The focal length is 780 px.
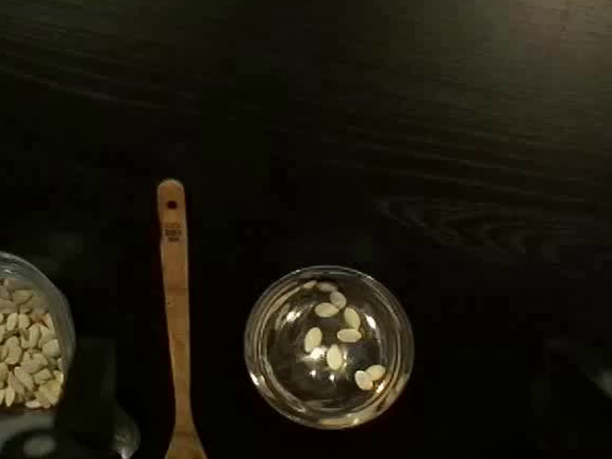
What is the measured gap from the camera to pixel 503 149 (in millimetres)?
620

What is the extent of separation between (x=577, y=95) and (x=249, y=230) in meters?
0.26

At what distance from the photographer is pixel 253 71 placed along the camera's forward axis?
2.019ft

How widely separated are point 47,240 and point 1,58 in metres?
0.15

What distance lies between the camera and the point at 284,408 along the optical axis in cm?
61.0

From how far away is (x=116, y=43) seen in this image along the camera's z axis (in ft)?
2.02

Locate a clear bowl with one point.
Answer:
(328, 346)

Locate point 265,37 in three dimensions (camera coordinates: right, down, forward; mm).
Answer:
(-33, -146, 612)

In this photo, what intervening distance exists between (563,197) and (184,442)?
14.00 inches

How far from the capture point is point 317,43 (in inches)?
24.10

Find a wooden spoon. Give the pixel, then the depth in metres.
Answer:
(175, 320), 0.639 metres

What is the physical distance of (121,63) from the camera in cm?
62.0

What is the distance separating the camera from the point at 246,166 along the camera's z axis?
2.056 ft

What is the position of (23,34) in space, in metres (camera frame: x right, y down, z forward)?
(-0.228, -0.159, 0.618)

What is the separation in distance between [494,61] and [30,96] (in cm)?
36.0

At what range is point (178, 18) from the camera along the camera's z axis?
2.013 feet
